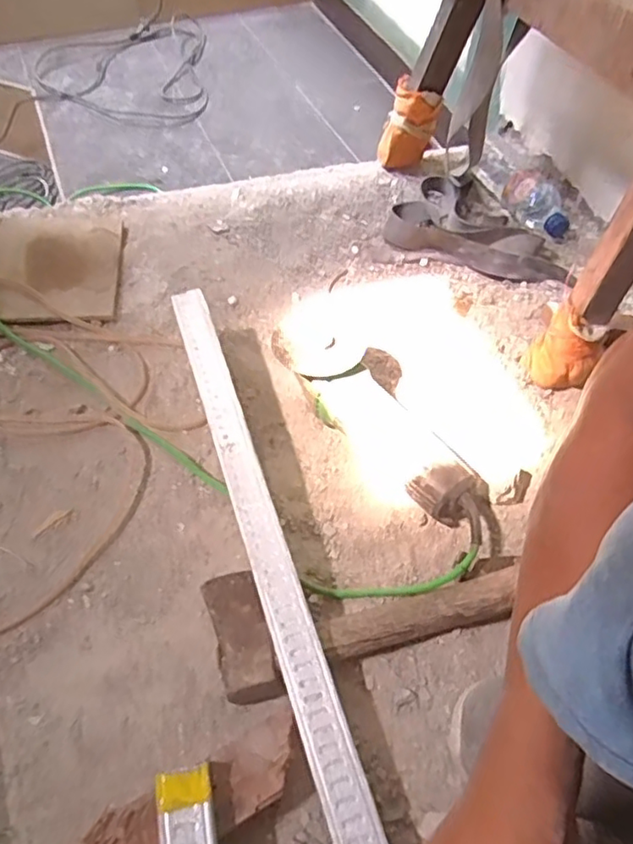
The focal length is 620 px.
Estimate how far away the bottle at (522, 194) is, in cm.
95.8
